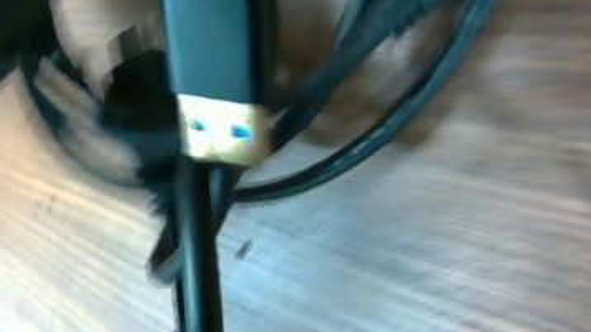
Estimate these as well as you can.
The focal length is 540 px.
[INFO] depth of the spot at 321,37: 15 cm
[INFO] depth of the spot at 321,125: 15 cm
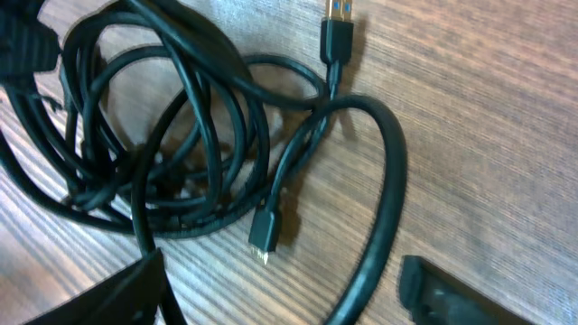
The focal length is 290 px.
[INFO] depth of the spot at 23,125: 13 cm
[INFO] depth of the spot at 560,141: 12 cm
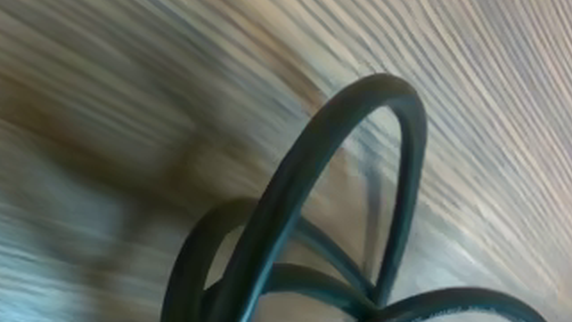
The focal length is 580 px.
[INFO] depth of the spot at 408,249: 21 cm
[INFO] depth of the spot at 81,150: 11 cm
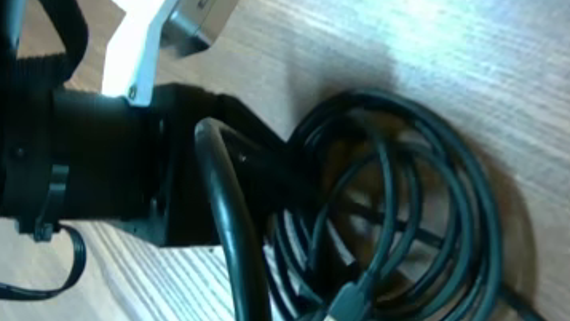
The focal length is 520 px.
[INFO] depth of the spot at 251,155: 23 cm
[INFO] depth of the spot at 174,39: 22 cm
